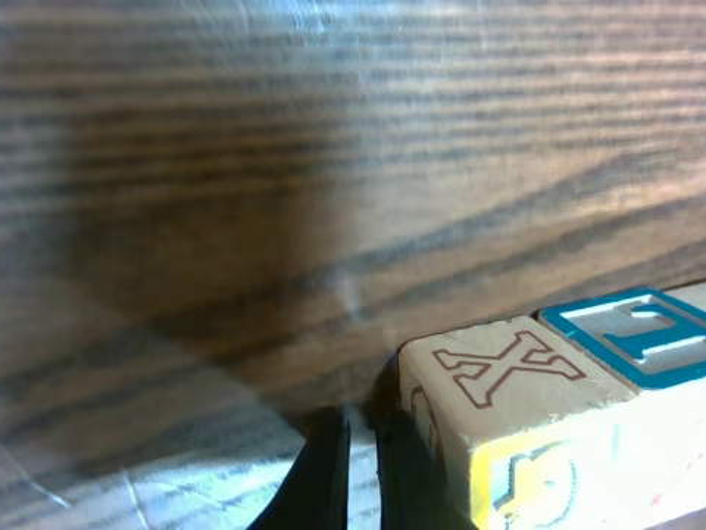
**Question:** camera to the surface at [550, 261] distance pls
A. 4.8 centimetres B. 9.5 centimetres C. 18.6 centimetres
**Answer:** B

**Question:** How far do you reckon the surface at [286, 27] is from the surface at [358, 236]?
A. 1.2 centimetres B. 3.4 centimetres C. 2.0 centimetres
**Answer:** B

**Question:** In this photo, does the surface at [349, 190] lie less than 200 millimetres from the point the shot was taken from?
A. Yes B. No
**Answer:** A

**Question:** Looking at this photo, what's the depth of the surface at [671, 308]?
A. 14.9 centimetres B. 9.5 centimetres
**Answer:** B

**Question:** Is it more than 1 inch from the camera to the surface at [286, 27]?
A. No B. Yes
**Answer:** B

